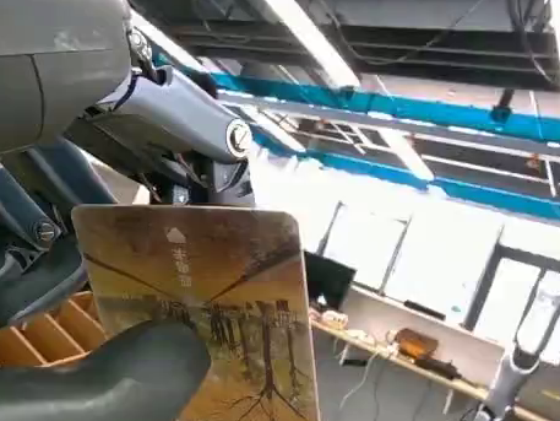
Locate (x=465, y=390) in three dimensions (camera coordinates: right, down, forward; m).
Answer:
(0.751, 0.747, 2.279)

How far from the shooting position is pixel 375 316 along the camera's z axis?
2.800 metres

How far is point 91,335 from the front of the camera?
1.166ft

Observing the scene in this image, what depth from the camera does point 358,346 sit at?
2516 mm

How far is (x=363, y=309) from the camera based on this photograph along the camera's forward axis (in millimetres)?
2847

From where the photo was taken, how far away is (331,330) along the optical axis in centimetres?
260.9

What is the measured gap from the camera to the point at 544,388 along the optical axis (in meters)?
2.037

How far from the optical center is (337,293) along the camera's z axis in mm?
2846

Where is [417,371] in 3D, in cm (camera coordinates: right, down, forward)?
(59.2, 70.9, 240.8)

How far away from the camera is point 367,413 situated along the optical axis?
8.341ft

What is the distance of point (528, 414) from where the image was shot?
6.565ft
